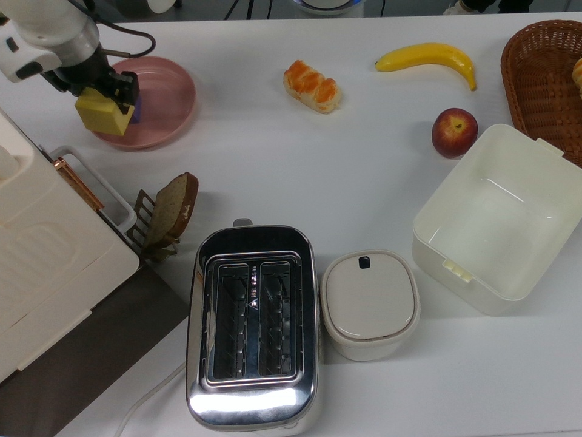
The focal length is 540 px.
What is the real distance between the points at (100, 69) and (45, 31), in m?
0.116
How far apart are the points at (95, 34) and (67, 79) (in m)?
0.084
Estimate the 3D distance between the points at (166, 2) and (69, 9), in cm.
11.3
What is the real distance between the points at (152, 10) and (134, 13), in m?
0.021
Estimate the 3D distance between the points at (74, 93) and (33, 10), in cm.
25.2
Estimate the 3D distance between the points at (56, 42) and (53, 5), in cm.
6.1
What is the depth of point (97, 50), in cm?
74.6
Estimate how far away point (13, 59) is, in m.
0.675
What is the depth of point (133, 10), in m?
0.639
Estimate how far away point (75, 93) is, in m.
0.842
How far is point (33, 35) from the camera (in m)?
0.652
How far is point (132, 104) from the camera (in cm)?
84.6
